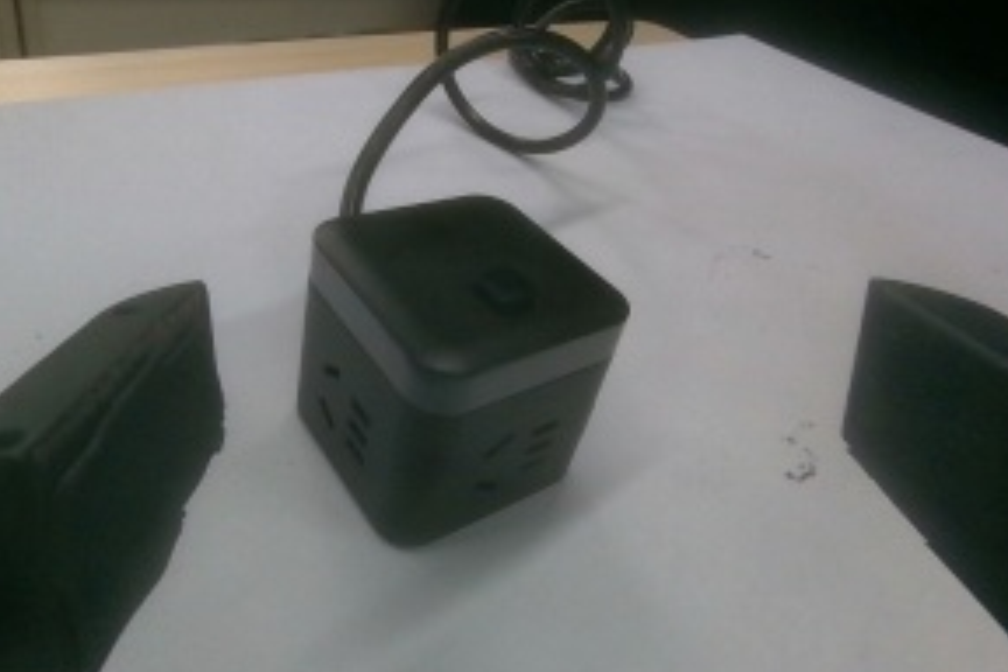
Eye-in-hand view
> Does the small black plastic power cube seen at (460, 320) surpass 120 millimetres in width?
Nope.
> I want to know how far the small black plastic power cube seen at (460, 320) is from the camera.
15.9 centimetres.
